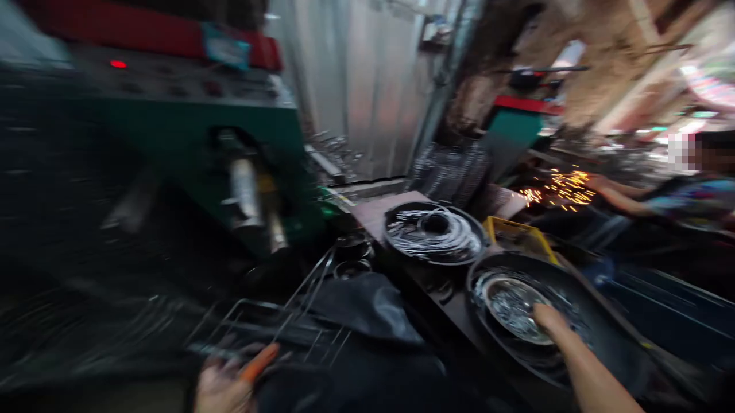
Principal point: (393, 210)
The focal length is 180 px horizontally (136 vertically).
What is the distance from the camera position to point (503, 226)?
1616 mm

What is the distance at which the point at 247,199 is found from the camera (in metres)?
0.336

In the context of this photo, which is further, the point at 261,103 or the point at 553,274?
the point at 553,274

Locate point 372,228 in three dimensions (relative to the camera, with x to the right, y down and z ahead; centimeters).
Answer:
(-8.3, 9.7, 72.8)

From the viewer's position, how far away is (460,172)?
128.1 centimetres

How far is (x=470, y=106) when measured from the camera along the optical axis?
1.708m

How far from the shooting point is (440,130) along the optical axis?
155.2 cm

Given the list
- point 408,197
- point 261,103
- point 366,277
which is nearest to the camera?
point 261,103

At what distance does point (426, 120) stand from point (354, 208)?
1.144 m

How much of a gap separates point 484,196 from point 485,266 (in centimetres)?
115.1

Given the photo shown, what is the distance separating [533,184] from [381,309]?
6.349 feet

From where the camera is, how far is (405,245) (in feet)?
2.059

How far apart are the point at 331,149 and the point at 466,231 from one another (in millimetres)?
658

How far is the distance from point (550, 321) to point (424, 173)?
1.132 metres

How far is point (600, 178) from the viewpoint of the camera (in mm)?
1169

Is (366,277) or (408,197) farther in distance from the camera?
(408,197)

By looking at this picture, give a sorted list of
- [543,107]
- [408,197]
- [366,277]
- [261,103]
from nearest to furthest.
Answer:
[261,103], [366,277], [408,197], [543,107]

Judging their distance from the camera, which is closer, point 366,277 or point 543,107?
point 366,277

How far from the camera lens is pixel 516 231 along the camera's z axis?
1538 millimetres

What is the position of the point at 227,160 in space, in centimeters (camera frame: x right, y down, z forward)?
(-39.5, -15.6, 43.5)

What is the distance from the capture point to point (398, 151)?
151.9cm

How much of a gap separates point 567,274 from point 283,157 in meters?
1.049

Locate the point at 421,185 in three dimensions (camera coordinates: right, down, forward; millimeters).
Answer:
(211, -243, 1341)
